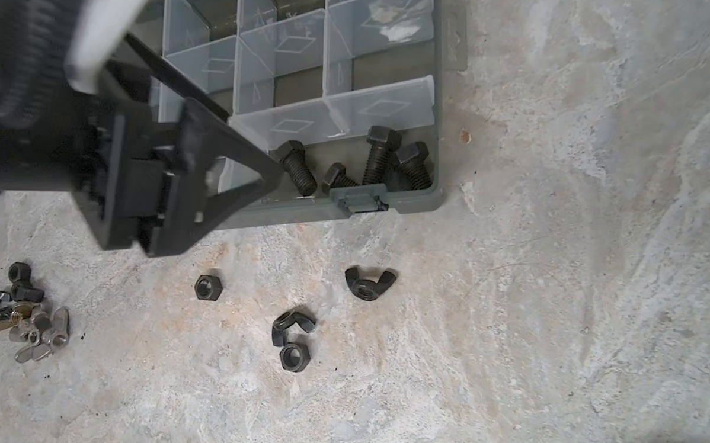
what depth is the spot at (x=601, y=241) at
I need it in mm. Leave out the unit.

261

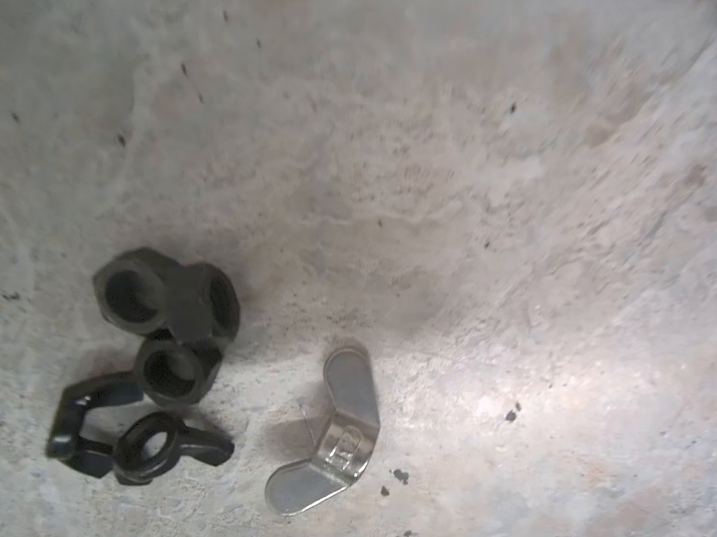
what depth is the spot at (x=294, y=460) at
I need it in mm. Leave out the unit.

147

